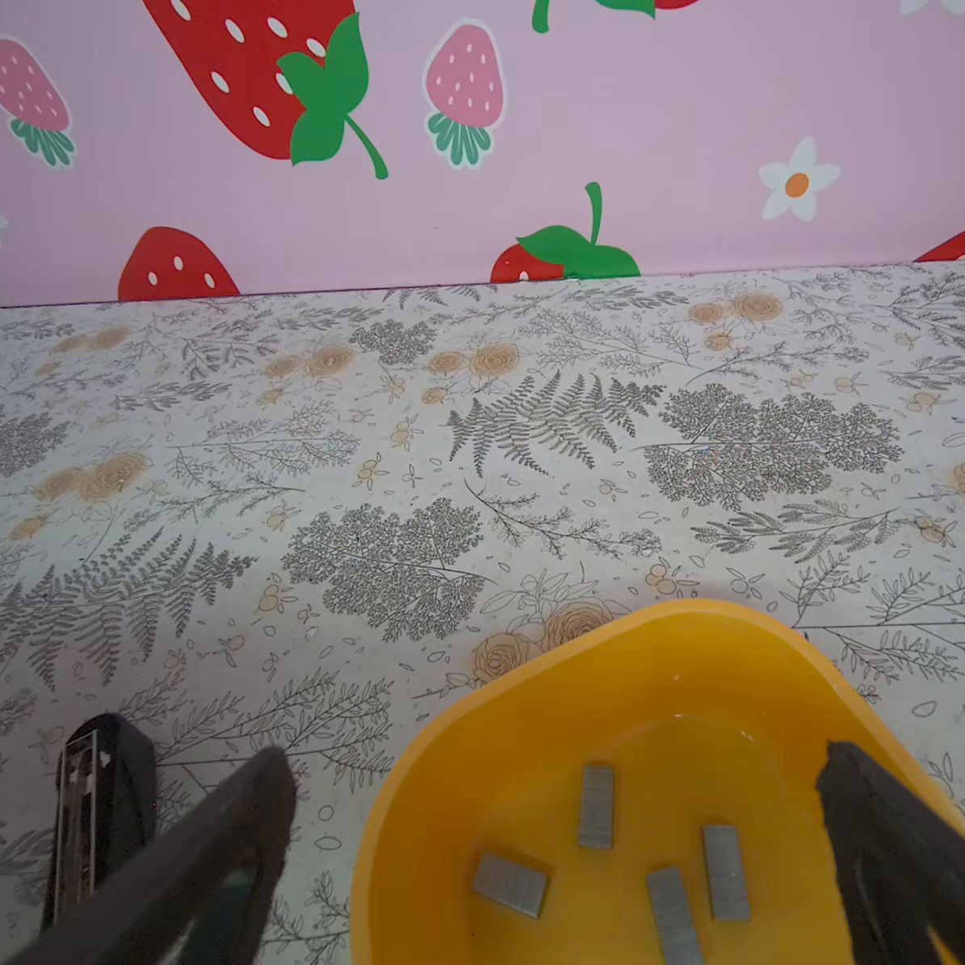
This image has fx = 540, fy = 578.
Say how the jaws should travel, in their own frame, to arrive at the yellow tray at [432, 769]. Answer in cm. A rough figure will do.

Left 4 cm, then down 8 cm, then forward 6 cm.

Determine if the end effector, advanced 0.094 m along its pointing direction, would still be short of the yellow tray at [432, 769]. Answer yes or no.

No.

